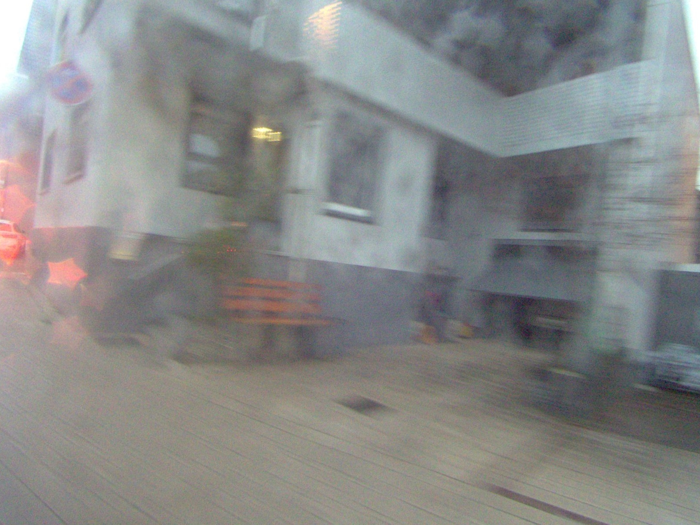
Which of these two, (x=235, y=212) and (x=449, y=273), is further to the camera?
(x=449, y=273)

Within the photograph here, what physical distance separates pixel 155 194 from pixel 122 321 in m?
1.86

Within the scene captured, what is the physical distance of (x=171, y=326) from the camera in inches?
251

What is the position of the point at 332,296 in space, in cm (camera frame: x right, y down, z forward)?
(-27, 52, 675)

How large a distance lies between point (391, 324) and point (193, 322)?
3510 mm

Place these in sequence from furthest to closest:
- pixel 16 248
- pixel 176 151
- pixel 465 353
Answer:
pixel 16 248, pixel 465 353, pixel 176 151

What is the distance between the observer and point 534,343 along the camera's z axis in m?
9.70

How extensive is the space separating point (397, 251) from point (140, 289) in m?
4.11

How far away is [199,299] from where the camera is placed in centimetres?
551

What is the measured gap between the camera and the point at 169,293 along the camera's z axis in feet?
22.0

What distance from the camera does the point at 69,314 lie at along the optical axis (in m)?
6.59

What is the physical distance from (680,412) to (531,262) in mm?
4011

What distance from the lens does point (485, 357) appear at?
744 centimetres

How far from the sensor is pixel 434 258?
404 inches

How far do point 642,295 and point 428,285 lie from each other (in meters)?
4.43

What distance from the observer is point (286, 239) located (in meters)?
6.27

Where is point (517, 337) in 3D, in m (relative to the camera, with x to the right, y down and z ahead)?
(4.22, 1.80, 10.67)

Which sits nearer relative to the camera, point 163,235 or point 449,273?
point 163,235

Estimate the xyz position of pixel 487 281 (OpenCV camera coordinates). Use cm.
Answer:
(297, 40, 919)

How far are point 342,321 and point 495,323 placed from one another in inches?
207

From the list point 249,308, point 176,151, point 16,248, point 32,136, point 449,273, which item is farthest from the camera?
point 32,136

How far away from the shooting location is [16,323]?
643cm
